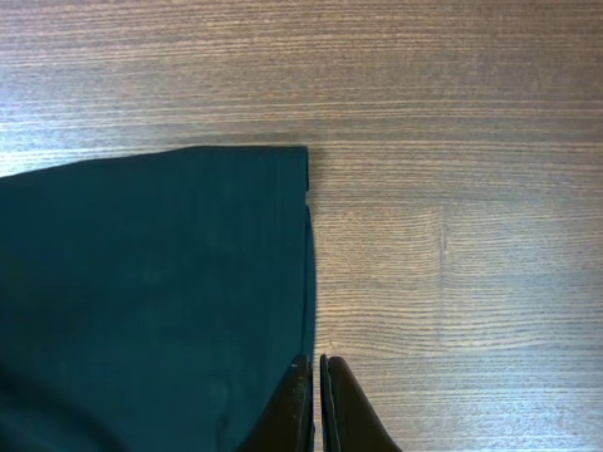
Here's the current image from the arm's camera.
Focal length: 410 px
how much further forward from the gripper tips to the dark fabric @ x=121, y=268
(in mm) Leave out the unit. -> 158
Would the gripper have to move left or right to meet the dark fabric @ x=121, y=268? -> left
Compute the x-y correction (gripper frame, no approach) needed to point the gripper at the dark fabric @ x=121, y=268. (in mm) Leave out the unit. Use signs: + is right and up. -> [-135, -65]
